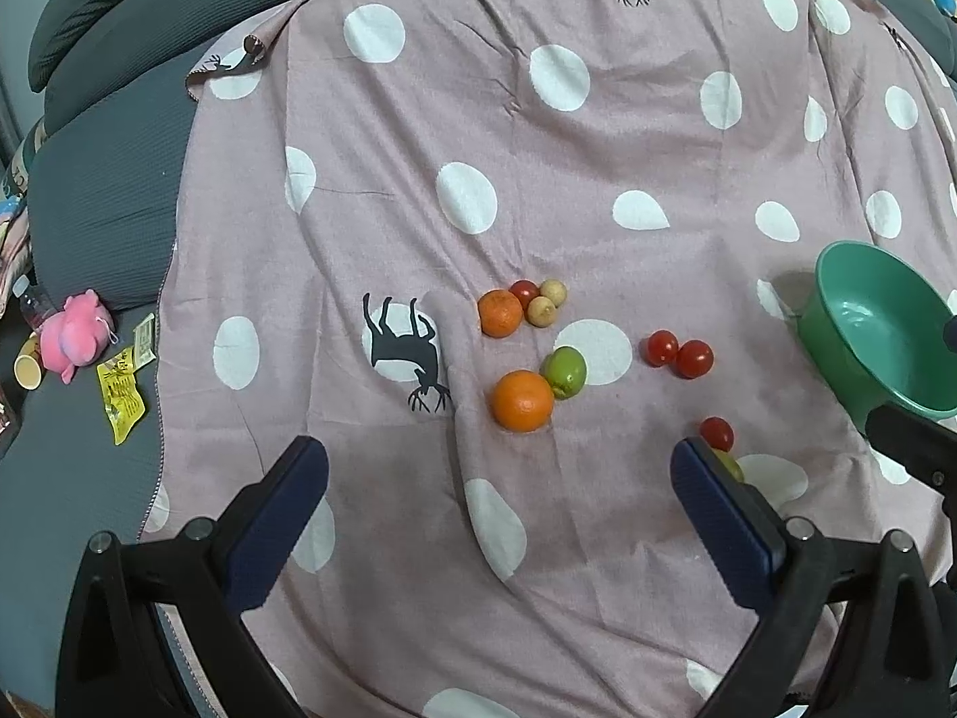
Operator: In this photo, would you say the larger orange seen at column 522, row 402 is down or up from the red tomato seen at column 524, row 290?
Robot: down
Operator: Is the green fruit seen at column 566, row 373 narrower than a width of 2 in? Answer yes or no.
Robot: Yes.
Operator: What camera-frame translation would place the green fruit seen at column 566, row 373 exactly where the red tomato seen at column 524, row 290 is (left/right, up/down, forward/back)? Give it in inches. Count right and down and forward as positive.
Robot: (-1.1, -2.6, 2.7)
